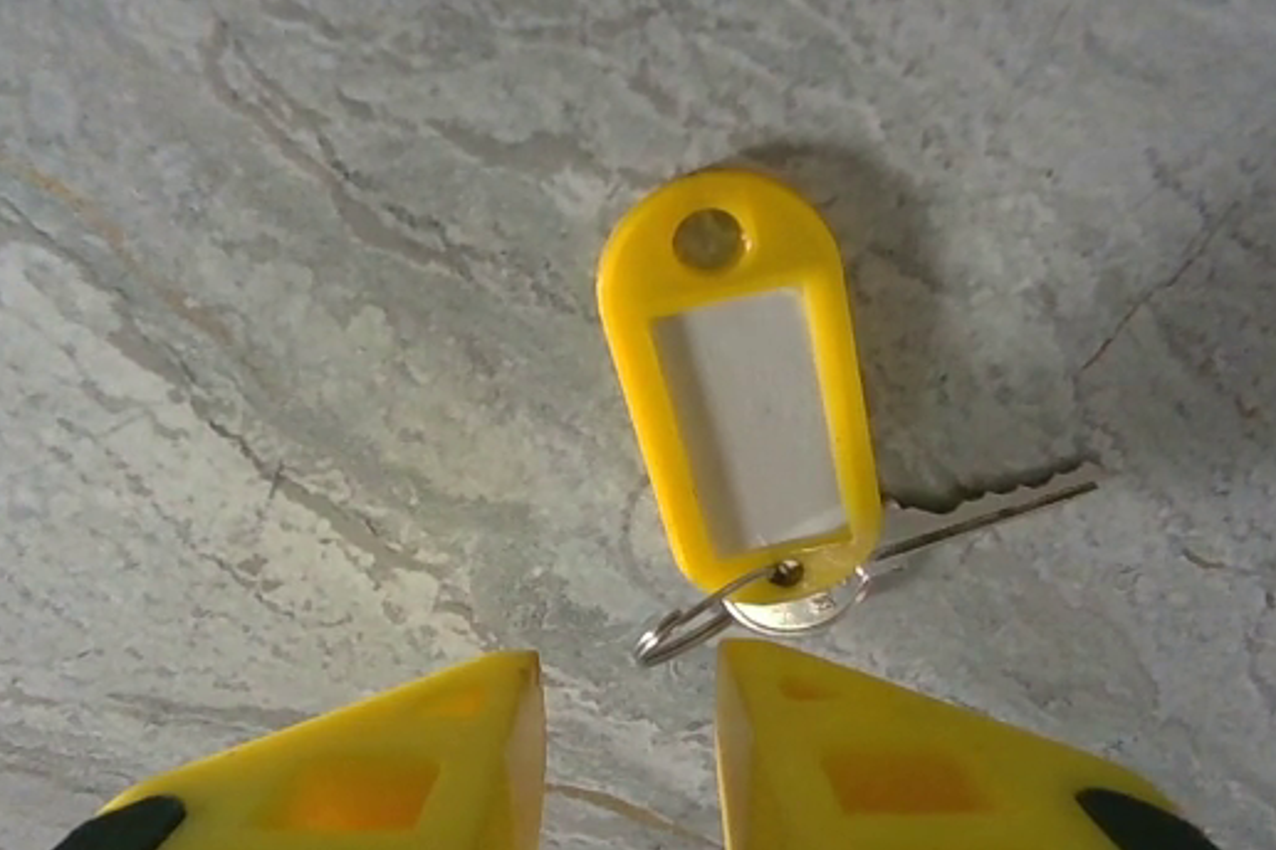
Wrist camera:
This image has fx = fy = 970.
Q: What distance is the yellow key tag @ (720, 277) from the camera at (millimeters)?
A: About 86 millimeters from the camera.
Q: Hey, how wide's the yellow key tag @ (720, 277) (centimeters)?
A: Maybe 2.2 centimeters.
